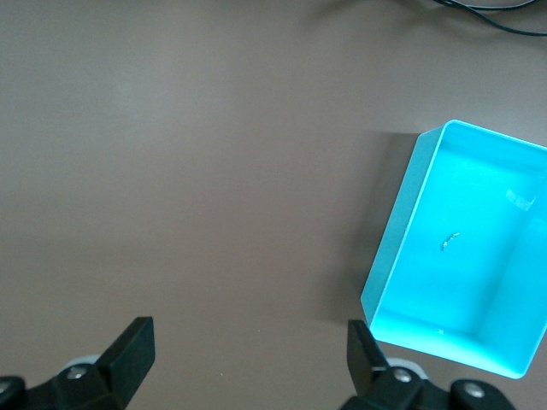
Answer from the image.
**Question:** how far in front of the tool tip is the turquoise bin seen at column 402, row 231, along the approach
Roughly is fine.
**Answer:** 31 centimeters forward.

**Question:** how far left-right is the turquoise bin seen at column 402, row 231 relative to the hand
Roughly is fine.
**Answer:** 20 centimeters right, more or less.

